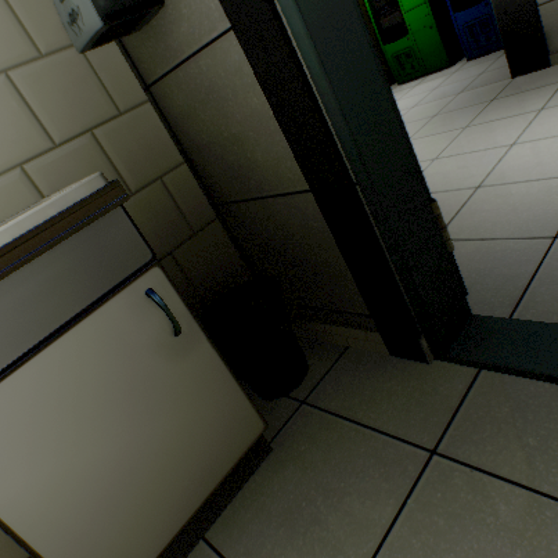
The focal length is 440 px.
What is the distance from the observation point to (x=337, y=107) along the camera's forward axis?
1063 mm

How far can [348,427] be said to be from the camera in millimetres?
1379

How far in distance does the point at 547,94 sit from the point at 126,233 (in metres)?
3.10

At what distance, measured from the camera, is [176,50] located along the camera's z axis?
1.31 meters

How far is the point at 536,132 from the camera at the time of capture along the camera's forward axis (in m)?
2.52

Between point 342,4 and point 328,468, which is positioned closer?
point 342,4

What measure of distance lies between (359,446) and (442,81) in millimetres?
4698

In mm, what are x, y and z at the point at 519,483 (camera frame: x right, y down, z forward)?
(535, 450, 1016)

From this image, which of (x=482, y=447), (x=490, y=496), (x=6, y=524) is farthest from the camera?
(x=482, y=447)

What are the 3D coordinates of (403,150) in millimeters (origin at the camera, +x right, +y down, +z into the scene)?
(350, -365, 1223)

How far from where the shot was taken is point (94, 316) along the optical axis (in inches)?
41.0

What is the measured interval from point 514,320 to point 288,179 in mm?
820

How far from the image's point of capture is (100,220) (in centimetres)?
102

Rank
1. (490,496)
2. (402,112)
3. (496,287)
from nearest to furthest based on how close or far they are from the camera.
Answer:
(490,496) → (496,287) → (402,112)

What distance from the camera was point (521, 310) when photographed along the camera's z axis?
1437 mm

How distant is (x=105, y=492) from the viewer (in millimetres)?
1082

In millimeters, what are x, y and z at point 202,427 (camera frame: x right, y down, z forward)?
(-208, 401, 1240)

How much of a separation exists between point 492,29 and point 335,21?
4.72 metres

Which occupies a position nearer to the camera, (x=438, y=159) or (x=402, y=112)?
(x=438, y=159)

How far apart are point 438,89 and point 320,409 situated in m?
4.21

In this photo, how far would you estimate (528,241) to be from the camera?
67.5 inches

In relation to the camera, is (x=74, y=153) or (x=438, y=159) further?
(x=438, y=159)

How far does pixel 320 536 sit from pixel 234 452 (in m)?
0.32
